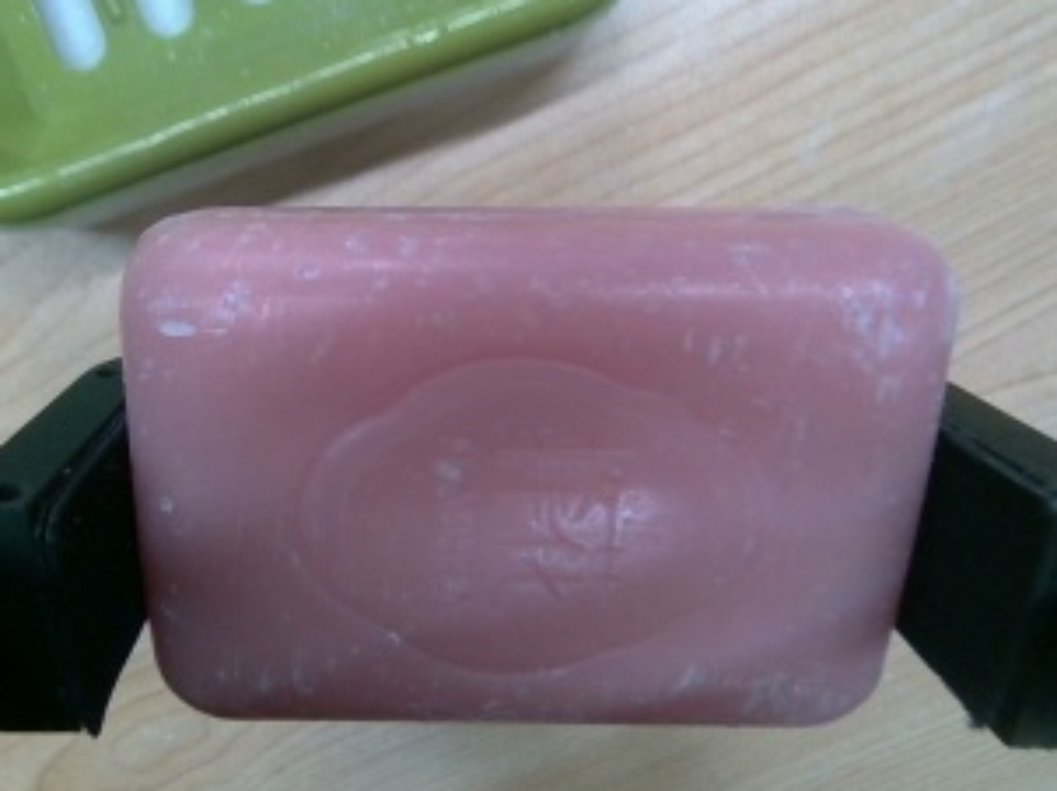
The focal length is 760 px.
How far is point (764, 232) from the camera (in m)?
0.063
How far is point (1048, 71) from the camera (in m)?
0.149
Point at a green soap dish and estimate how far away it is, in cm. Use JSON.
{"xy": [50, 82], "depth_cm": 13.4}
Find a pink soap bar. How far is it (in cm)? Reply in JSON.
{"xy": [537, 439], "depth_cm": 6.6}
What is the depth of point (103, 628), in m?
0.074
